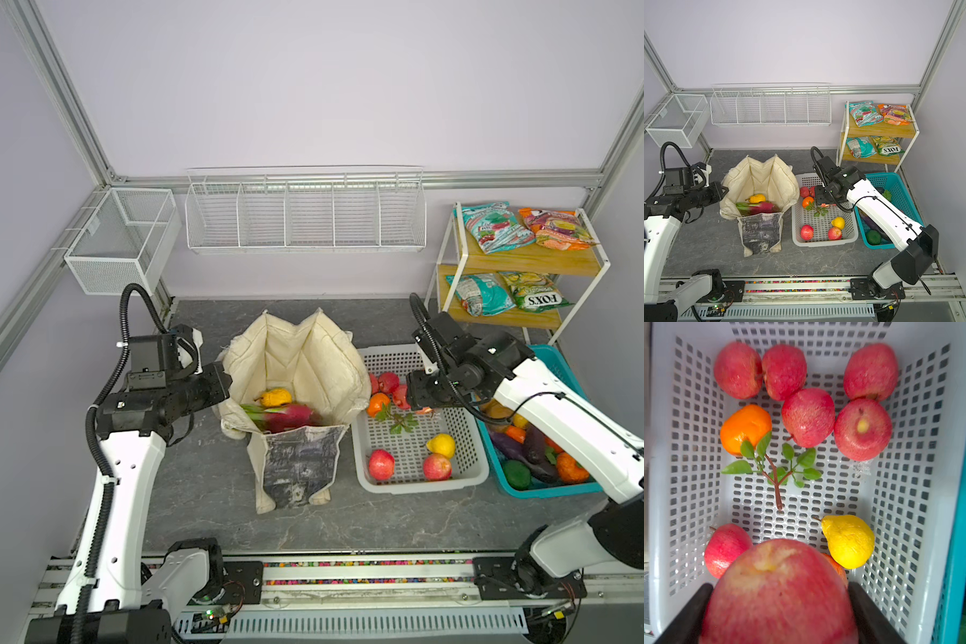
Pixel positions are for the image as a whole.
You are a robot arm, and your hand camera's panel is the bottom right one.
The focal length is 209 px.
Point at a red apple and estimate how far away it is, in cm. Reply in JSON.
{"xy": [777, 620], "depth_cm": 6.4}
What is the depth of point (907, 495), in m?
0.205
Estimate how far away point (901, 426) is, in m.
0.220
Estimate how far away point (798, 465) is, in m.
0.275
